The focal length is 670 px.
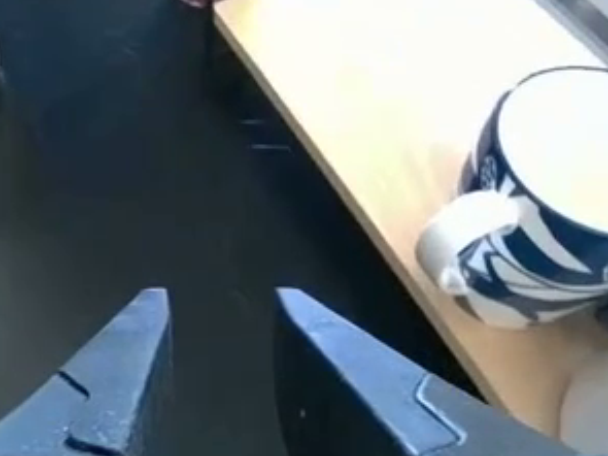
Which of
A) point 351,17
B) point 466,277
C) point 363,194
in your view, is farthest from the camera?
point 351,17

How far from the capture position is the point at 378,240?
0.377 meters

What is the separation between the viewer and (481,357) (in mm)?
345

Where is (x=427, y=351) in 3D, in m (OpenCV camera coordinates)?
(0.066, 0.068, 0.394)

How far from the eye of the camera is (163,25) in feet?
1.619

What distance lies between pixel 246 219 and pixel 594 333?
19.0cm

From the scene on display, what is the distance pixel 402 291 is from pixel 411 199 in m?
0.056

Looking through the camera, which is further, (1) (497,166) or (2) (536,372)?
(2) (536,372)

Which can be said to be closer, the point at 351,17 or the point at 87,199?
the point at 87,199

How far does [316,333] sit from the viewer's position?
0.307 ft

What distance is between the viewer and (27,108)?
1.426ft

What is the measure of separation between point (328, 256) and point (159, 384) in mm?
326

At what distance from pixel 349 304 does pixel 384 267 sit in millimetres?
33

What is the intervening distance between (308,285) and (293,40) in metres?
0.161

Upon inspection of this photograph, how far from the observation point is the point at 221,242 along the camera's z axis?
15.83 inches

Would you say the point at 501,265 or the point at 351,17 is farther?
the point at 351,17

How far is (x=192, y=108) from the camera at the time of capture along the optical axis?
45.4 centimetres

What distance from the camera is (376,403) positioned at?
74mm

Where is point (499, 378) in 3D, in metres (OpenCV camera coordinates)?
(0.089, 0.070, 0.340)

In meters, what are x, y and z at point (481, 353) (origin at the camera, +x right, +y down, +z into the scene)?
(0.082, 0.060, 0.346)

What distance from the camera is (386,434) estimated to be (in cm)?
7.2

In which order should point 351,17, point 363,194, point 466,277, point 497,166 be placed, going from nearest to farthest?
point 497,166
point 466,277
point 363,194
point 351,17

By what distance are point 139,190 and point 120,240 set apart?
0.123 feet
